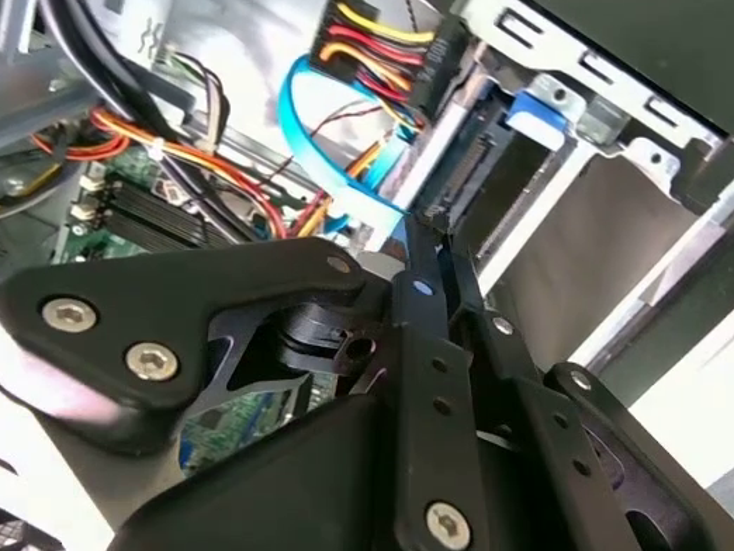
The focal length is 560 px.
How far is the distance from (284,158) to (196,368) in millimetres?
277

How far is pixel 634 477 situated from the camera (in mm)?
99

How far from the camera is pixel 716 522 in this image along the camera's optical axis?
0.290 ft

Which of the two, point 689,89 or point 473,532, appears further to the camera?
point 689,89

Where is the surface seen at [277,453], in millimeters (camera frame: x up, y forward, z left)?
(-23, 72, 12)

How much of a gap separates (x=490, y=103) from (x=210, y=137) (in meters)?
0.151

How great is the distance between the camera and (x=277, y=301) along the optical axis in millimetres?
99

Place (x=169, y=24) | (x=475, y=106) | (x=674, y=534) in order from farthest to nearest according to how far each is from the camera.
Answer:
(x=169, y=24) > (x=475, y=106) > (x=674, y=534)

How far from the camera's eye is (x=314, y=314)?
4.31 inches

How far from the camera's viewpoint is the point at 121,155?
328 mm

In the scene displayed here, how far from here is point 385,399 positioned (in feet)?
0.282

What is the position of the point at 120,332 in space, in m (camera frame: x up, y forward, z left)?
(-0.007, 0.073, 0.032)

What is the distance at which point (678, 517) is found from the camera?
91 millimetres

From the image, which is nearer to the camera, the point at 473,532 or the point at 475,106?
the point at 473,532

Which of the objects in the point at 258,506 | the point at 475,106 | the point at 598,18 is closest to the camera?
the point at 258,506

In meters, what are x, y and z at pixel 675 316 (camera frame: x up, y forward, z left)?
(-0.013, 0.170, -0.097)

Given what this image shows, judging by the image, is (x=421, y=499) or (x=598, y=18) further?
(x=598, y=18)

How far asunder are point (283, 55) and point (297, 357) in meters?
0.243

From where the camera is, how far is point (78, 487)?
0.208 ft

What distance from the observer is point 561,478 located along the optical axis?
7.8cm

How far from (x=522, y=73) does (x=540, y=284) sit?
6.12 inches

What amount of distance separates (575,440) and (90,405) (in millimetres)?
71

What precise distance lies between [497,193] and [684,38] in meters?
0.066
